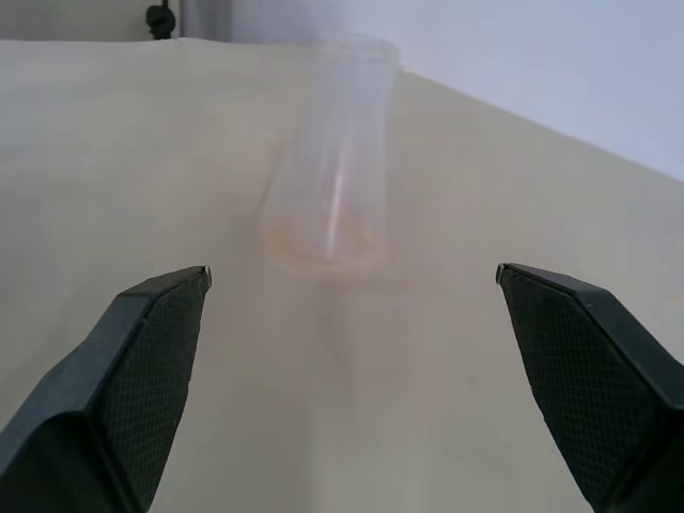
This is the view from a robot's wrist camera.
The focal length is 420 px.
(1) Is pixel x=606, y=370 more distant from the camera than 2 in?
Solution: yes
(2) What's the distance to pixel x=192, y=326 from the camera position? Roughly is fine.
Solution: ~4 in
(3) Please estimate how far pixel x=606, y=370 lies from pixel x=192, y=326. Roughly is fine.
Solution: ~3 in
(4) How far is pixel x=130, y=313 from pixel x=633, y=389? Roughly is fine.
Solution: ~3 in
